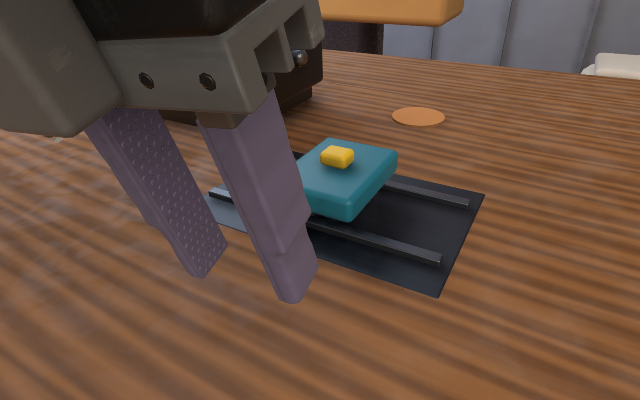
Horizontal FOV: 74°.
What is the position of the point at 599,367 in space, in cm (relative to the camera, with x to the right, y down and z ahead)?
(18.3, 11.0, 27.7)

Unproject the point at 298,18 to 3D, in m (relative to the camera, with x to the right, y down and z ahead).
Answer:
(-0.006, -0.052, 0.122)

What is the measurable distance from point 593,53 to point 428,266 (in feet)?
9.169

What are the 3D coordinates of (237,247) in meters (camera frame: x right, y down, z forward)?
(-0.077, 0.045, 0.397)

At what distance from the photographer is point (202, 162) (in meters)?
0.552

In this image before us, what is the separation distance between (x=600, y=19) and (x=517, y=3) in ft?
1.514

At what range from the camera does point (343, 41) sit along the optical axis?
2.203 metres

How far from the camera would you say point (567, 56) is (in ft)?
8.483

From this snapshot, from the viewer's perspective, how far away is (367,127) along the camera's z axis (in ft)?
2.081

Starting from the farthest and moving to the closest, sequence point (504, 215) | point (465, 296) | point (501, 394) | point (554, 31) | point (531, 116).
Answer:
1. point (554, 31)
2. point (531, 116)
3. point (504, 215)
4. point (465, 296)
5. point (501, 394)

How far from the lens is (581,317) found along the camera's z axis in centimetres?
31.3

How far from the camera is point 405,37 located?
118.71 inches

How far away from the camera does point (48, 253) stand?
39.9 centimetres

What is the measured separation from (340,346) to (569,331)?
0.538 feet

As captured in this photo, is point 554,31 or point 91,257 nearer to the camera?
point 91,257

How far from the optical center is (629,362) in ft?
0.918

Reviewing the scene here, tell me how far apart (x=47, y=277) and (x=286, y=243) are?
0.309m

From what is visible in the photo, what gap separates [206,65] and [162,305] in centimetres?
28.3

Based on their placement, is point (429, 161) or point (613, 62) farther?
point (613, 62)

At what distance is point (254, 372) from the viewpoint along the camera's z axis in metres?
0.282

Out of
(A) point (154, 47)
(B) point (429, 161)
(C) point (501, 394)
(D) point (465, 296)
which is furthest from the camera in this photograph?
(B) point (429, 161)

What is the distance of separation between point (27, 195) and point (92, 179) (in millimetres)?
70

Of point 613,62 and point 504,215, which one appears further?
point 613,62
